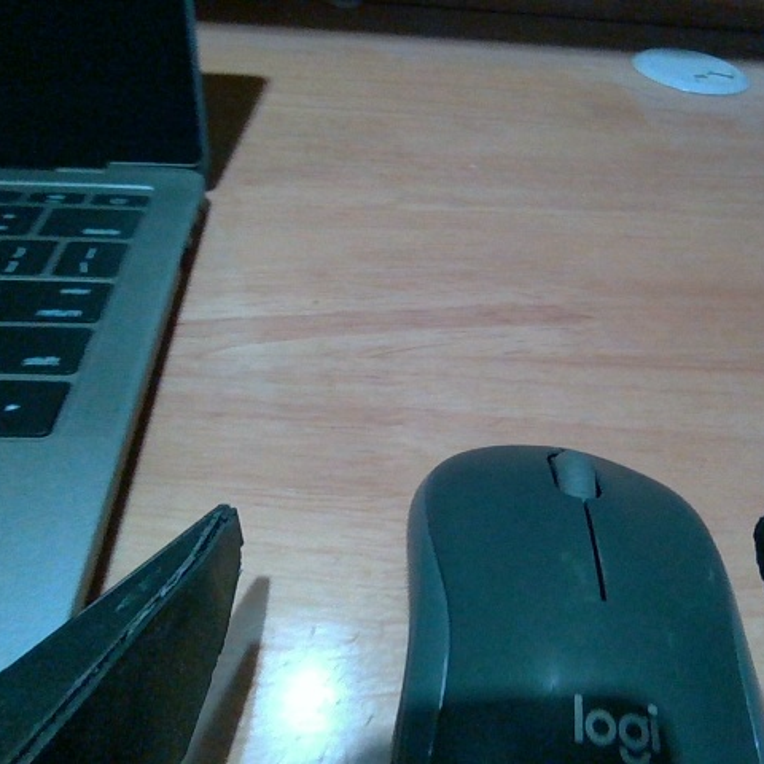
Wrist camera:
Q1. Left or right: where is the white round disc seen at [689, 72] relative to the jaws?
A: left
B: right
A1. B

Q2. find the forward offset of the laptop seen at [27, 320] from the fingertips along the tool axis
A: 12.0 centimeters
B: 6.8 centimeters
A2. B

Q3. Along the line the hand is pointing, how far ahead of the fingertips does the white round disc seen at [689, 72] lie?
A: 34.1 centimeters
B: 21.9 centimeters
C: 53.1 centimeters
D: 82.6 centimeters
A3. A

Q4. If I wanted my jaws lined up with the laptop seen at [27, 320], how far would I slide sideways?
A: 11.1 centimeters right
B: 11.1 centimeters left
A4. B

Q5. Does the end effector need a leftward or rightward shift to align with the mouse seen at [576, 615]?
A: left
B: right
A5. B

